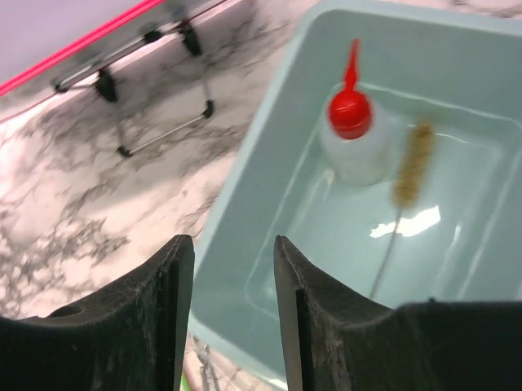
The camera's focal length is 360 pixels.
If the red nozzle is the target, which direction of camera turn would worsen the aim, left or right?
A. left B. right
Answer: A
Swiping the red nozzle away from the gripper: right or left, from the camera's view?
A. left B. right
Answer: B
